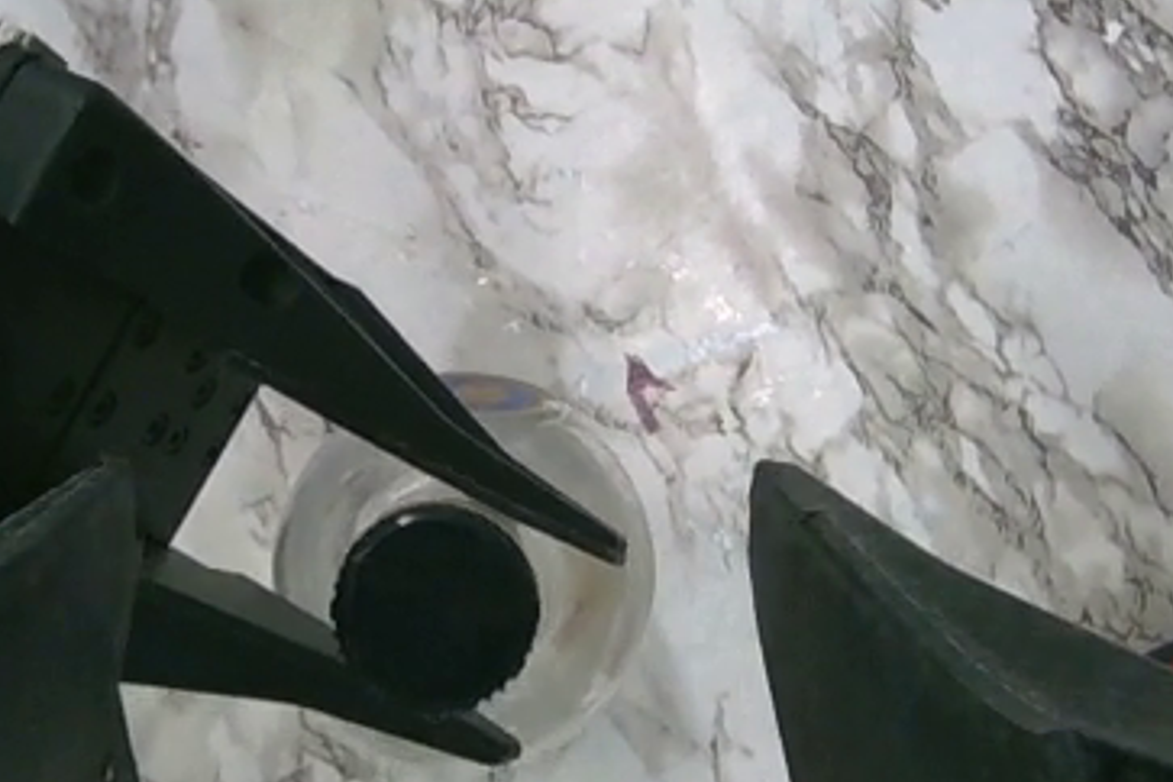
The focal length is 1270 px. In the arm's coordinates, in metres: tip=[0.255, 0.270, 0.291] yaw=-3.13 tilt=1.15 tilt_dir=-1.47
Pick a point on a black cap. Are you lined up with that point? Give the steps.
Black cap: at (437, 609)
Where the gripper would land if lowered straight down: (489, 525)
Error right in the image ≈ -0.007 m
Error up in the image ≈ -0.011 m
Image right, in the arm's axes = (cos(yaw), sin(yaw)) = (cos(-3.13), sin(-3.13)) = (-1.000, -0.012)
Image up, in the arm's axes = (-sin(yaw), cos(yaw)) = (0.012, -1.000)
Move = error right × image right + error up × image up = -0.007 × (-1.000, -0.012) + (-0.011) × (0.012, -1.000) = (0.007, 0.011) m
Target = tip + move = (0.255, 0.270) + (0.007, 0.011) = (0.262, 0.281) m
Distance to move = √(0.007² + 0.011²) = 0.013 m
Lined up (within 0.02 m)? 0.013 < 0.02, so yes
